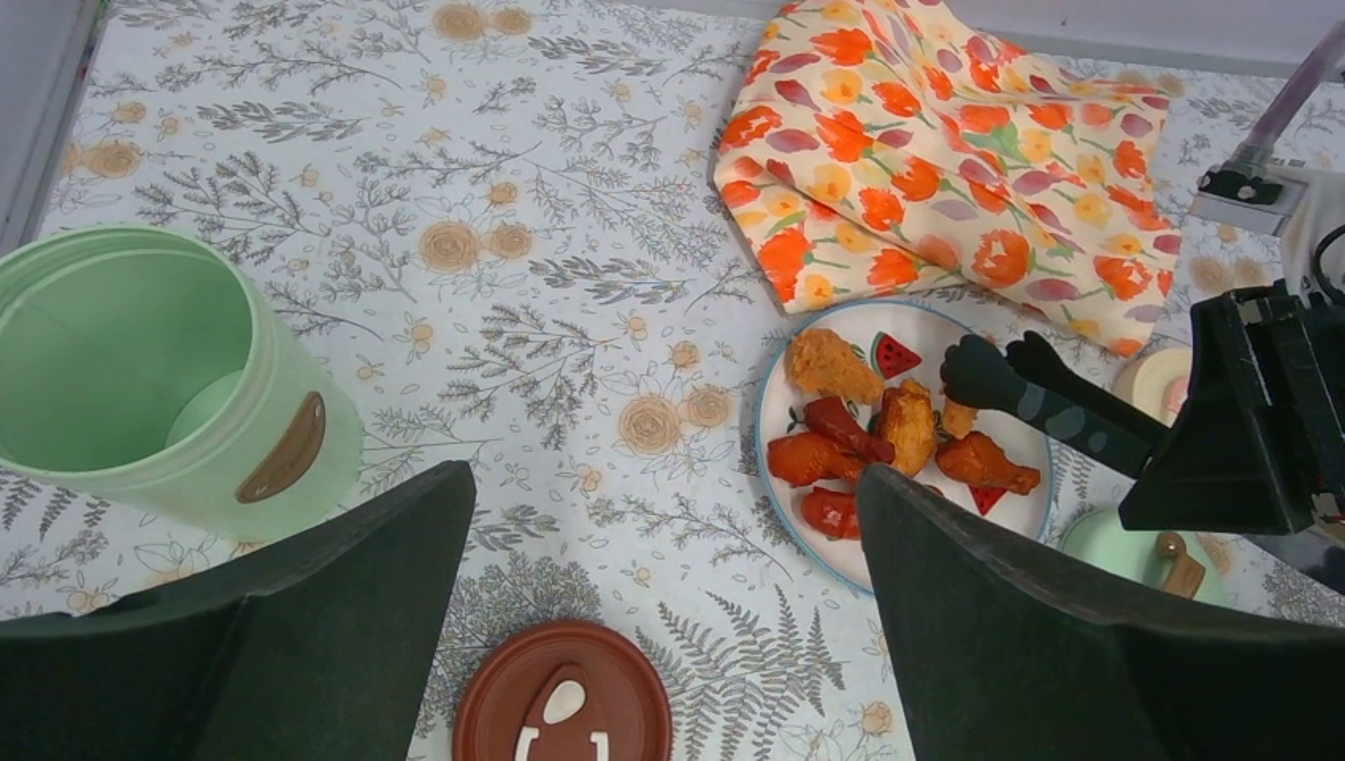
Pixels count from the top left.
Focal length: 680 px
Query: Which side edge of the image, left or right, would the orange flowered cloth @ 931,165 reach first if pushed sideways along the shortest route out?
Result: Right.
Query: Should the camera pan right to bring the orange flowered cloth @ 931,165 to the centre of the shot?
Result: Yes.
